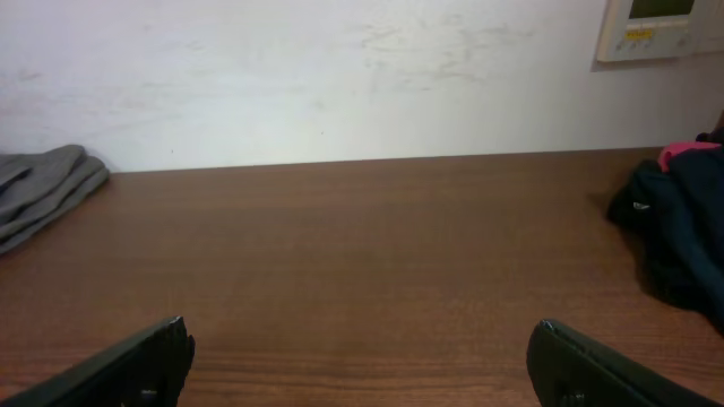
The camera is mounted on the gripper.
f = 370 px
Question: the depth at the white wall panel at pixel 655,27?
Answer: About 511 mm from the camera.

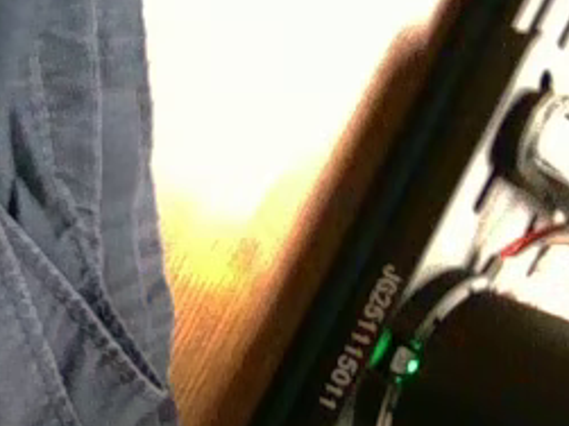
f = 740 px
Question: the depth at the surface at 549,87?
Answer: About 241 mm from the camera.

